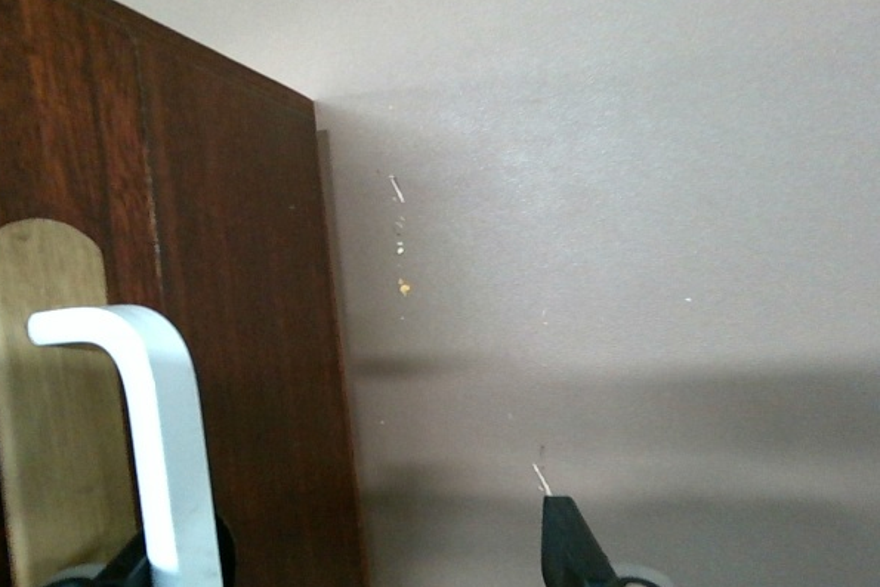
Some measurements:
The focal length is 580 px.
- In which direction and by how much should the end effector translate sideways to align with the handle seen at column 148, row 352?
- 0.043 m to the left
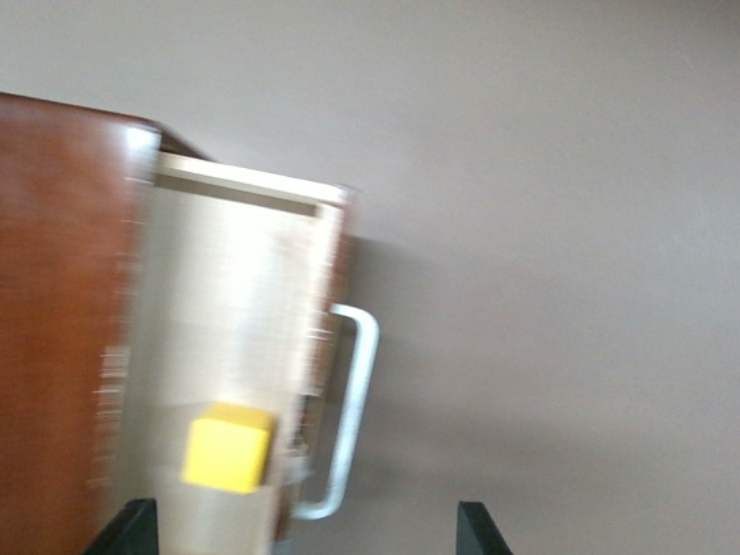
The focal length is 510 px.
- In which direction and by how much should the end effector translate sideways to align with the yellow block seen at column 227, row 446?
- 0.071 m to the left
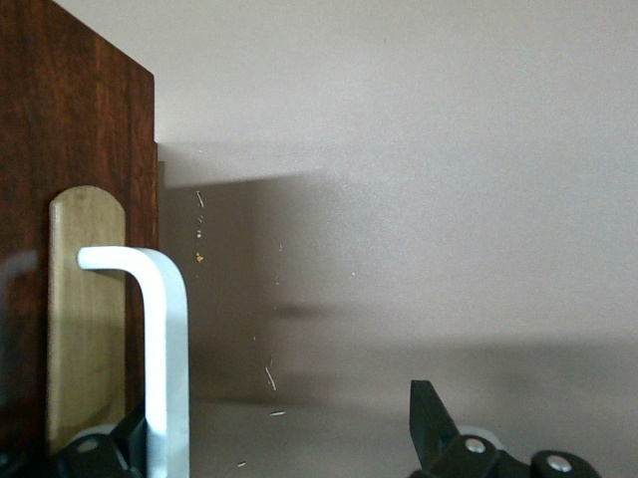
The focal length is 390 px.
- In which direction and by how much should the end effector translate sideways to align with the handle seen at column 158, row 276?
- 0.040 m to the left
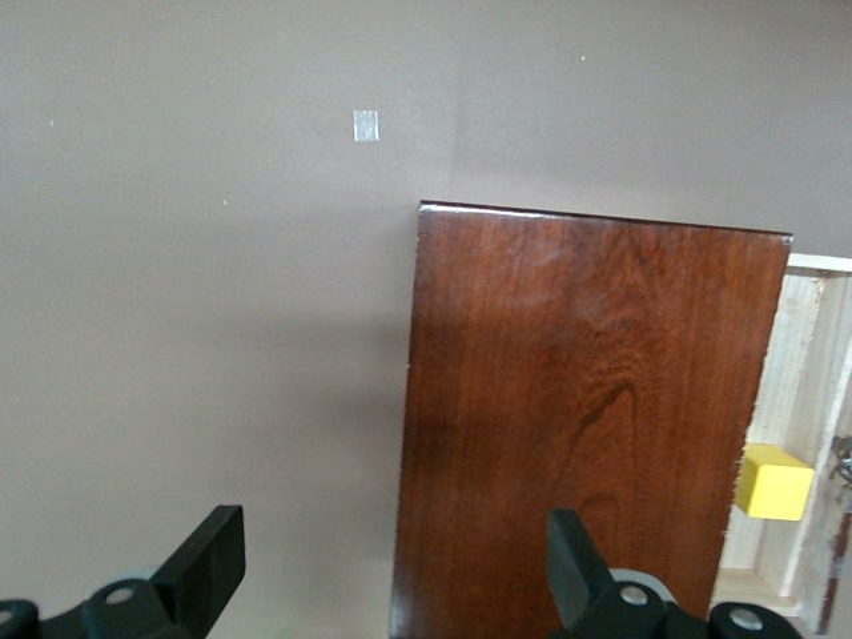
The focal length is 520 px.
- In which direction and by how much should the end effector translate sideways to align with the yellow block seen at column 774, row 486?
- 0.306 m to the right
